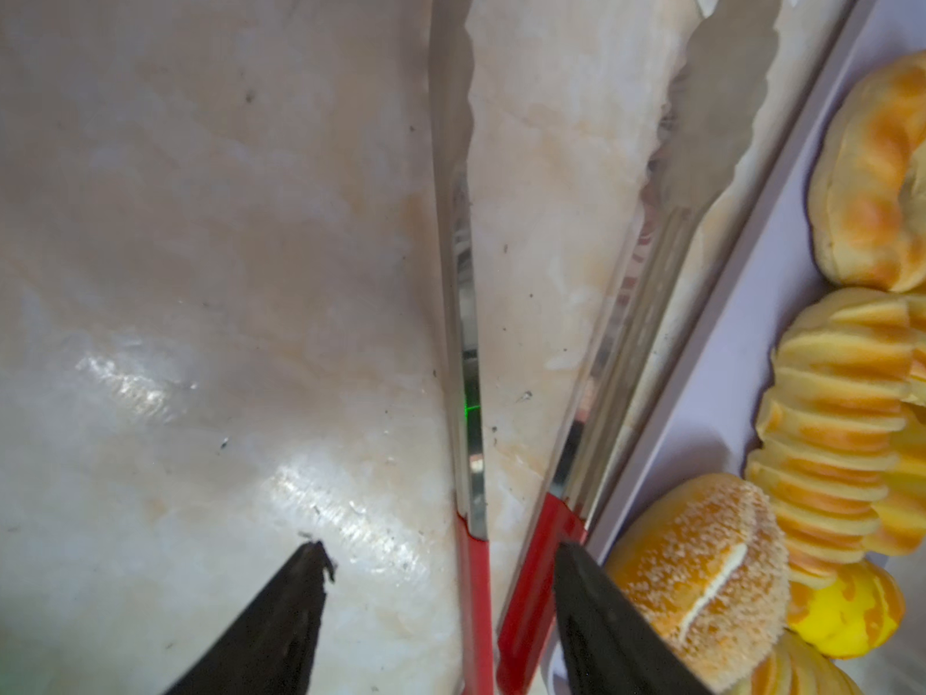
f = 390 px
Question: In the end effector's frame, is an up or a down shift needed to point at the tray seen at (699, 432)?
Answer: Down.

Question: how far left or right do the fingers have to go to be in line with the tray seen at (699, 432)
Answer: Right by 13.6 cm.

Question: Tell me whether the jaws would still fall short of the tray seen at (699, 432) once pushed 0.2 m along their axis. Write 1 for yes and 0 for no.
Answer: 0

